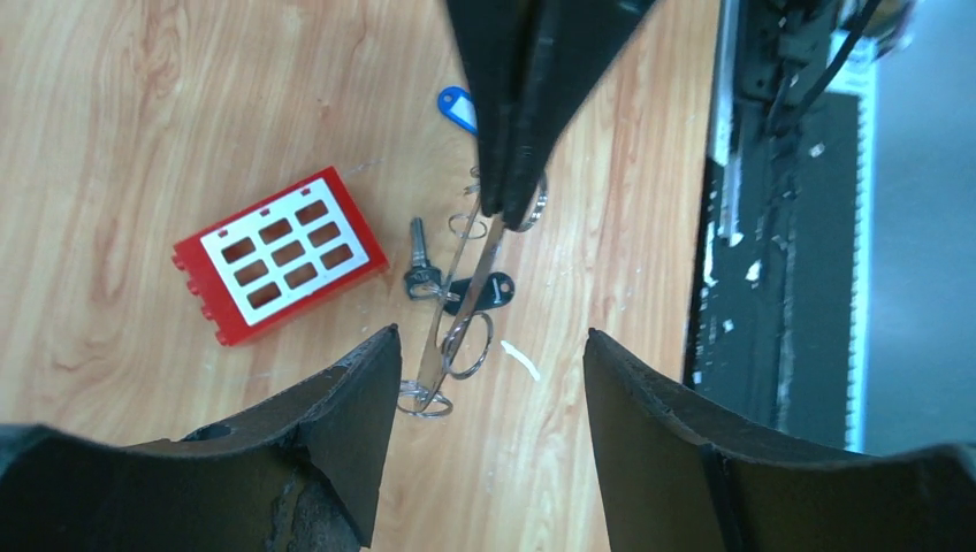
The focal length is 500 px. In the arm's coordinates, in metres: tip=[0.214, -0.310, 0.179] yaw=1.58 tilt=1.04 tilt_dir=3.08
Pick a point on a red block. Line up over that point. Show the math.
Red block: pixel (292, 250)
Spot straight below the gripper: (459, 346)
Gap right in the image ~ -0.095 m
Gap up in the image ~ 0.050 m
Image right, in the arm's axes = (cos(yaw), sin(yaw)) = (cos(1.58), sin(1.58)) = (-0.009, 1.000)
Image up, in the arm's axes = (-sin(yaw), cos(yaw)) = (-1.000, -0.009)
Move = gap right * image right + gap up * image up = -0.095 * (-0.009, 1.000) + 0.050 * (-1.000, -0.009) = (-0.049, -0.095) m
Target = tip + move = (0.214, -0.310) + (-0.049, -0.095) = (0.165, -0.405) m
Distance to move = sqrt((-0.049)**2 + (-0.095)**2) = 0.107 m
Already lined up (within 0.02 m)? 0.107 >= 0.02, so no
